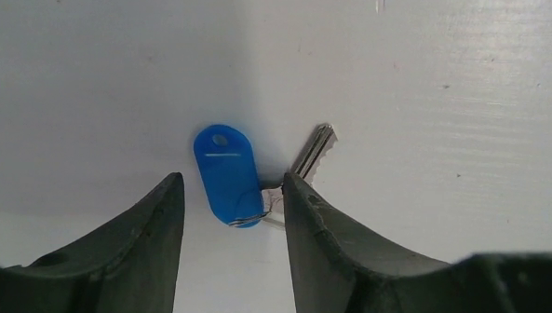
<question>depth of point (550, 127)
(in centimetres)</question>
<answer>It's roughly 13.8 centimetres from the lens.</answer>
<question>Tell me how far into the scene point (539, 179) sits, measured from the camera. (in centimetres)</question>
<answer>Around 15.1 centimetres.</answer>
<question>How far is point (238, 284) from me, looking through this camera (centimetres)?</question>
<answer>Estimated at 19.7 centimetres.</answer>
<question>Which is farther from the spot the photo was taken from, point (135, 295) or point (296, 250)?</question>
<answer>Point (296, 250) is farther.</answer>
